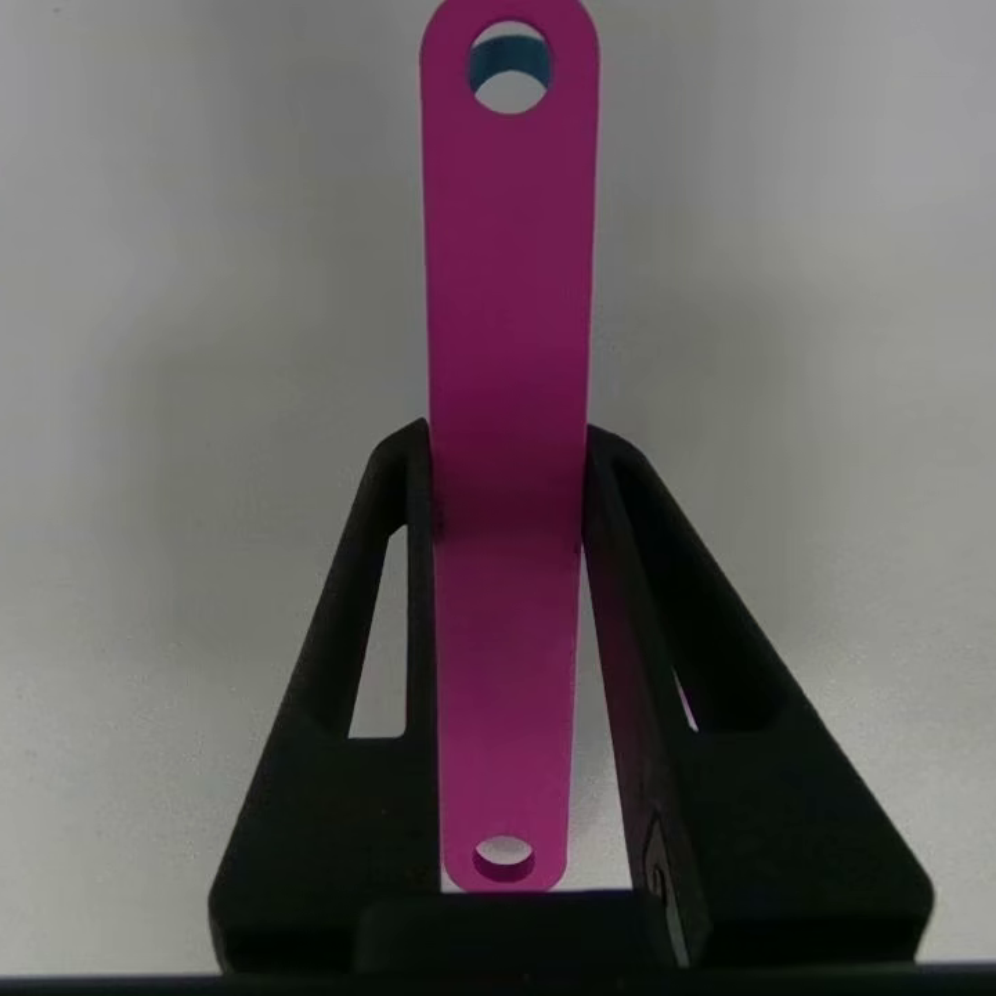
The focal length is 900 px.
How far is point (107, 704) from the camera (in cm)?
15.3
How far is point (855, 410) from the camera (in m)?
0.140
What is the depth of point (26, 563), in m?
0.149
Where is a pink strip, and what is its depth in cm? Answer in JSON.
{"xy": [506, 161], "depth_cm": 10.0}
